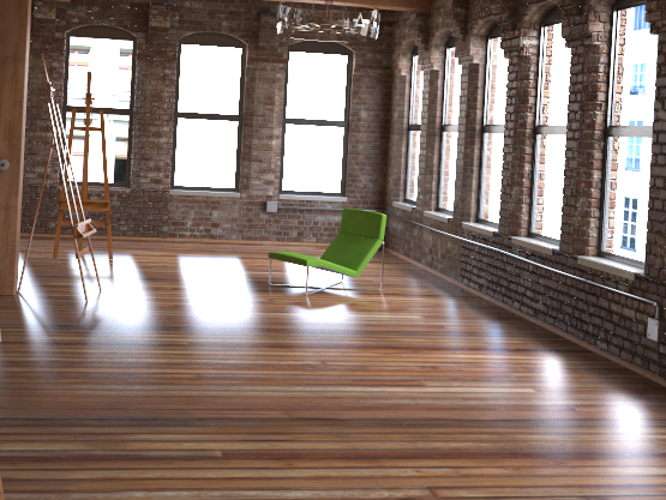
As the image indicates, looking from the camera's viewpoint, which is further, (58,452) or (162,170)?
(162,170)

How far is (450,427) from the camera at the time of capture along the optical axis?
5.90 m

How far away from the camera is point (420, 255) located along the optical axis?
1303 centimetres

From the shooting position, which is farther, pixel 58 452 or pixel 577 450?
pixel 577 450

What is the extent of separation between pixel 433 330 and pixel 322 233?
6086 millimetres

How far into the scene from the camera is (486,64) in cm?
1126

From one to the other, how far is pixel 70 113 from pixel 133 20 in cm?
150

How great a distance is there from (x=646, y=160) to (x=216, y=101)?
774 cm

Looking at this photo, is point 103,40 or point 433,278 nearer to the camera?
point 433,278

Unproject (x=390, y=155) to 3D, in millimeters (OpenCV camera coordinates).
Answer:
(792, -1305, 14568)

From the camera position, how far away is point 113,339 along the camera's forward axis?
7.69m

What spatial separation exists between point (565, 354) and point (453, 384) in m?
1.54

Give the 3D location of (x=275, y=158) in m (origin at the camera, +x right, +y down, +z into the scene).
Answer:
(-0.79, -1.25, 14.51)

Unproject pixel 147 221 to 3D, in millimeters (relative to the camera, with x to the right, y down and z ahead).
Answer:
(-2493, -390, 14239)

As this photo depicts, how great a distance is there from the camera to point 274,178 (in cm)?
1454

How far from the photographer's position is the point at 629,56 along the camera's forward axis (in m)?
8.19

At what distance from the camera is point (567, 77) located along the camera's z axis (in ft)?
30.6

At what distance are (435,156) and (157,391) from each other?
7168 mm

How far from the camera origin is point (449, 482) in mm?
4975

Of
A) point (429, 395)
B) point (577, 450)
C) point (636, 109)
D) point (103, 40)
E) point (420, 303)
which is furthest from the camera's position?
point (103, 40)

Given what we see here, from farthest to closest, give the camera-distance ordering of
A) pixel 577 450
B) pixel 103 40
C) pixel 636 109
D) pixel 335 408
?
pixel 103 40, pixel 636 109, pixel 335 408, pixel 577 450

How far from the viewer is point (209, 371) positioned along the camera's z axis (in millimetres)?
6896

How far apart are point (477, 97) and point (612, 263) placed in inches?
143
